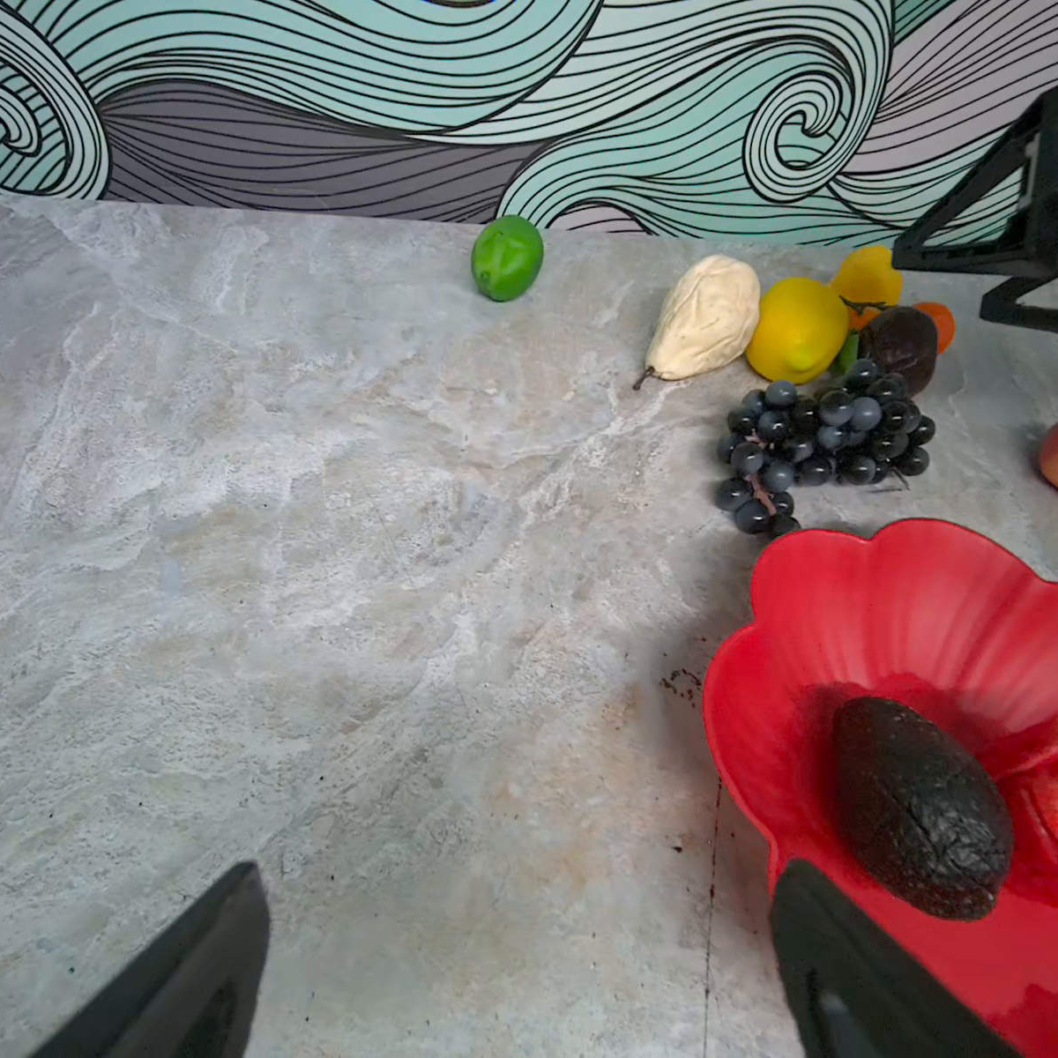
the beige pear at (711, 310) depth value = 41.7 centimeters
the beige pear at (711, 310) span across = 6.6 centimeters
closer: the red scalloped fruit bowl at (916, 614) or the dark avocado at (922, 809) = the dark avocado
